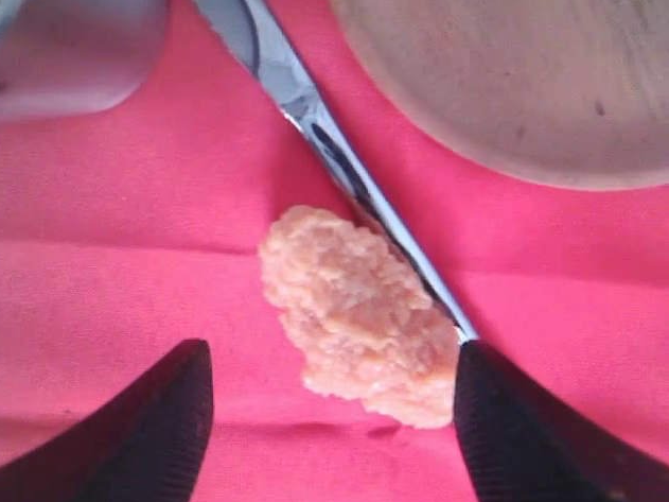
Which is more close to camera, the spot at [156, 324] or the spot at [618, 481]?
spot at [618, 481]
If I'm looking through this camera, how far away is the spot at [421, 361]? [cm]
13.6
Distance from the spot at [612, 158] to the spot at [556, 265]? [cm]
3.3
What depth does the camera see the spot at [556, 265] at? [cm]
15.2
